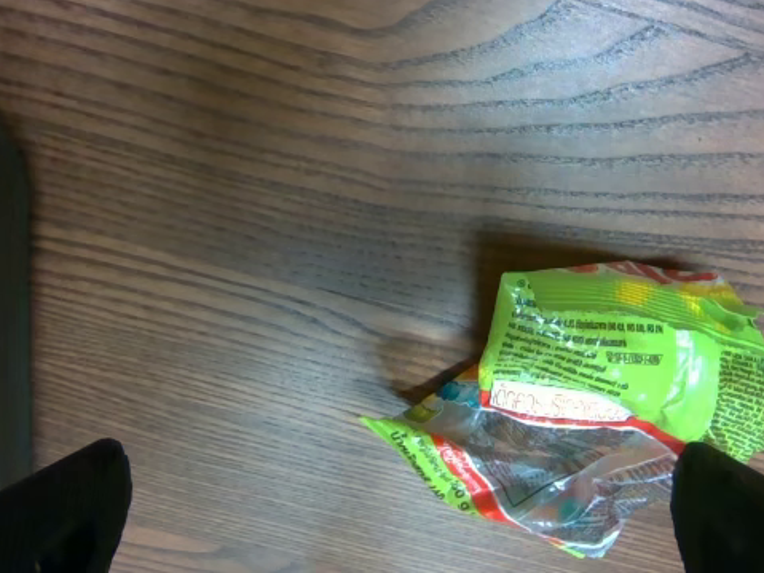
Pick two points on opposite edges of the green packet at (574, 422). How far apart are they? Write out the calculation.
True size ≈ 12.7 cm
Edge pixels: (484, 514), (719, 276)
Size in pixels = √((719 − 484)² + (514 − 276)²) = 334 px
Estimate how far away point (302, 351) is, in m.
0.229
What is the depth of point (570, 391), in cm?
17.3
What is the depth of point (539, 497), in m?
0.202
